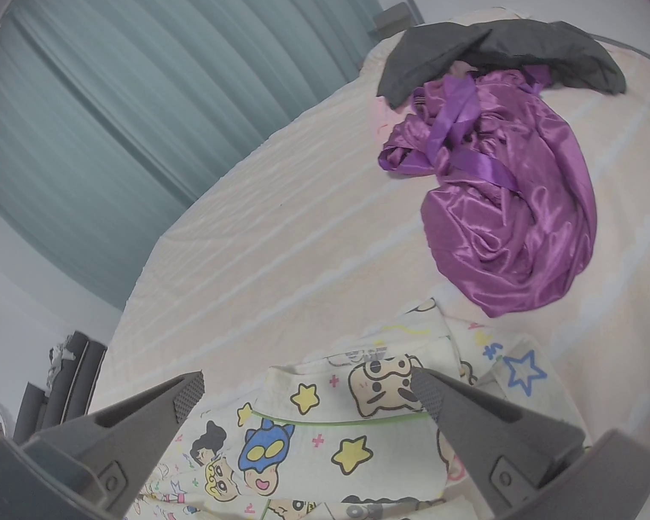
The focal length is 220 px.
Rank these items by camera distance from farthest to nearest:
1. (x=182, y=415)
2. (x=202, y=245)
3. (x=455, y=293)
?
(x=202, y=245), (x=455, y=293), (x=182, y=415)

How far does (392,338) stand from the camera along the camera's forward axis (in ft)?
0.462

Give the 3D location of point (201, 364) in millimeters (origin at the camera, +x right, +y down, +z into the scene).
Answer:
(-158, 136, 243)

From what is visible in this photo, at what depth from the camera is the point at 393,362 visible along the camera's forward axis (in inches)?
5.24

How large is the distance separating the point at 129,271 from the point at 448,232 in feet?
7.351

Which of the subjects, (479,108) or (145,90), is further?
(145,90)

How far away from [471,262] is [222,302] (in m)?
0.312

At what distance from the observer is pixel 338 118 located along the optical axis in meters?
0.564

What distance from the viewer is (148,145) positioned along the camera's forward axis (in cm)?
101.7

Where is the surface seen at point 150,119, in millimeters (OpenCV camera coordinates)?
(-1011, -850, 929)

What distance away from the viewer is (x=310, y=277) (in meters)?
0.240

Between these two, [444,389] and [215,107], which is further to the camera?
[215,107]

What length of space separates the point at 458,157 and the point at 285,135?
80.1cm

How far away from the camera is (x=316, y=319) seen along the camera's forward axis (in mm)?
199

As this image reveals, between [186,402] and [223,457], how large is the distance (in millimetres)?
143

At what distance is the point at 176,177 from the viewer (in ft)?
3.890

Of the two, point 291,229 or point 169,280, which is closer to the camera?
point 291,229

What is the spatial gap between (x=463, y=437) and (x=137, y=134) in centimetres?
170.0

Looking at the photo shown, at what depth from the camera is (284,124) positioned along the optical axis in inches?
46.70

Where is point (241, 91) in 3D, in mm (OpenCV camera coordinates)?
(-452, -959, 1012)

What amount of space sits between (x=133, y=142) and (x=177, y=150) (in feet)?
1.006

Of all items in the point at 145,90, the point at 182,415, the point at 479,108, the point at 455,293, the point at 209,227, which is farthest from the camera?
the point at 145,90

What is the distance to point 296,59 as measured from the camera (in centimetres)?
97.9
